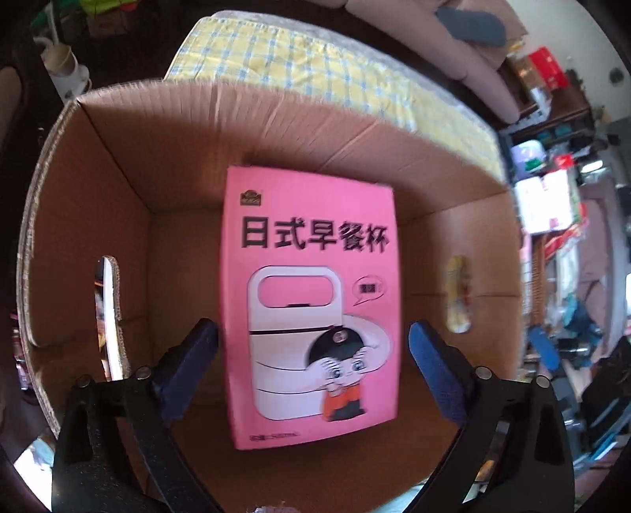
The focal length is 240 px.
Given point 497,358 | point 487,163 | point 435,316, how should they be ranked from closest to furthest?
1. point 497,358
2. point 435,316
3. point 487,163

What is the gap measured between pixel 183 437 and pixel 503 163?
34.39 inches

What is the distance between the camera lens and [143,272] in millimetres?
162

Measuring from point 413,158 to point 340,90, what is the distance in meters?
0.230

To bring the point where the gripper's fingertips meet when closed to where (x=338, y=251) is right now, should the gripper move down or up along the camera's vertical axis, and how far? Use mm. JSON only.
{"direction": "up", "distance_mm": 36}

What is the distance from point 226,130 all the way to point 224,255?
0.187ft

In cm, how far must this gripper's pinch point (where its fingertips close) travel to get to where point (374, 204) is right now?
7.3

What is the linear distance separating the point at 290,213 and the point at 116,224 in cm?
10.5

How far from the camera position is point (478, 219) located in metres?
0.186

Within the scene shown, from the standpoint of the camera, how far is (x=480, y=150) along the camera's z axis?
1.458 feet

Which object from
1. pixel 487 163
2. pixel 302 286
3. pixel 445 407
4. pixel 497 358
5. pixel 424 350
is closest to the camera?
pixel 445 407

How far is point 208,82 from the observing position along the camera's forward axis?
64 millimetres

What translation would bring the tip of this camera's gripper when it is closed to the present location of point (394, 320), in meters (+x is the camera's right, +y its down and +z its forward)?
(0.047, 0.003, 0.002)

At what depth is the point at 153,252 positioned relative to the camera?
0.575ft

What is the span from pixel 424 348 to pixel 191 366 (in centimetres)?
9.6

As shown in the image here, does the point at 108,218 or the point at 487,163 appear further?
the point at 487,163

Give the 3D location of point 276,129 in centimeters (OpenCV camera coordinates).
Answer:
(-1.7, -5.6, 9.9)

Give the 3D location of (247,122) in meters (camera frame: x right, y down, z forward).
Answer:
(-0.028, -0.056, 0.090)

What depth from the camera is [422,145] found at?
0.112 m

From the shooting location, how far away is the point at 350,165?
5.42 inches

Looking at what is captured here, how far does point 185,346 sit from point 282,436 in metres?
0.071

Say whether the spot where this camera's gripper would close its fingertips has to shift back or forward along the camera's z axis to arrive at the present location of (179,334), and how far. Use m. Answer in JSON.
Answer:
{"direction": "forward", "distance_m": 0.047}

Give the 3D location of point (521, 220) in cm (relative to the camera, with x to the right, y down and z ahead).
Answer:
(61.5, -10.0, 52.0)

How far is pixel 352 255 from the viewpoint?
0.416 ft

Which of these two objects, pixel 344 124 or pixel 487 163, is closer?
pixel 344 124

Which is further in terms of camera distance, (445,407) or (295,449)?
(295,449)

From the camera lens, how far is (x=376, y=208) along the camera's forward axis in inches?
5.37
